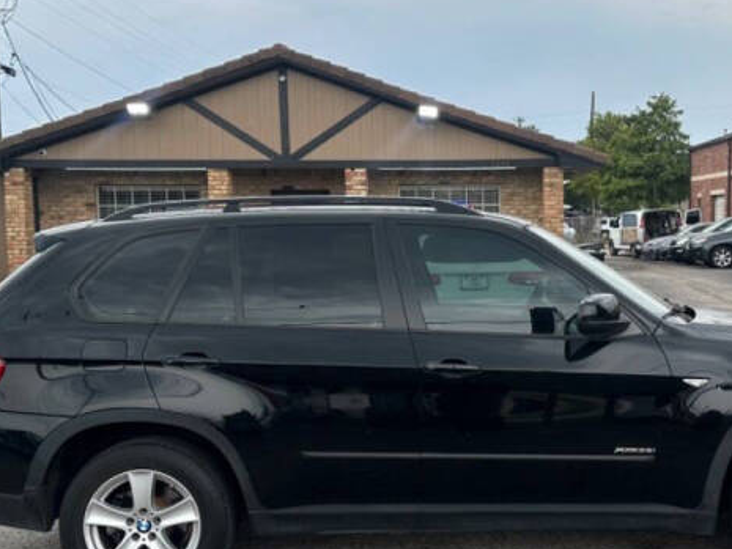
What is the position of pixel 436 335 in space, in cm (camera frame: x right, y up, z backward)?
(30, -26, -417)

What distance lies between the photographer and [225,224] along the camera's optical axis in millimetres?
4496

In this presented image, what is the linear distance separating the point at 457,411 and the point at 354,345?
1.66 feet

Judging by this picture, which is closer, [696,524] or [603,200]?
[696,524]

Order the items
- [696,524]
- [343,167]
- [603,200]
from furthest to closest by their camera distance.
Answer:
[603,200]
[343,167]
[696,524]

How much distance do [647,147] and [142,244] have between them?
51738 mm

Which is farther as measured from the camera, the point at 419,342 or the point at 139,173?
the point at 139,173

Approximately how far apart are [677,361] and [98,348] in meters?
2.42

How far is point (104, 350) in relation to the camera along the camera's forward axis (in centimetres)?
427

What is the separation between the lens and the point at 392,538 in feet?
16.3

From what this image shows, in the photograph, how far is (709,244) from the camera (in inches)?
1098

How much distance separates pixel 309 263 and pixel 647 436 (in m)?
1.62

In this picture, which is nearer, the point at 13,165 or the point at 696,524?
the point at 696,524

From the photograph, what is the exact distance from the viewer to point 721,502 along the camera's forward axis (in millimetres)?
4258

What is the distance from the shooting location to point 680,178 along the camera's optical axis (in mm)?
53337

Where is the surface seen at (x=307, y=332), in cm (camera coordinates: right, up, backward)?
(-24, -25, -424)

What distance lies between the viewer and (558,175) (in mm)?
19903

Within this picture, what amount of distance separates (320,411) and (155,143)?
54.1 feet

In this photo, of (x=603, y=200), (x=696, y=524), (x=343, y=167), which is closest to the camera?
(x=696, y=524)

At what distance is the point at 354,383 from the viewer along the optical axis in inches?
163

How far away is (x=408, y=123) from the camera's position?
19.7m

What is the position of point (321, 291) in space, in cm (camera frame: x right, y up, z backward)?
(-18, -8, -432)

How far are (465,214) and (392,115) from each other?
1552cm
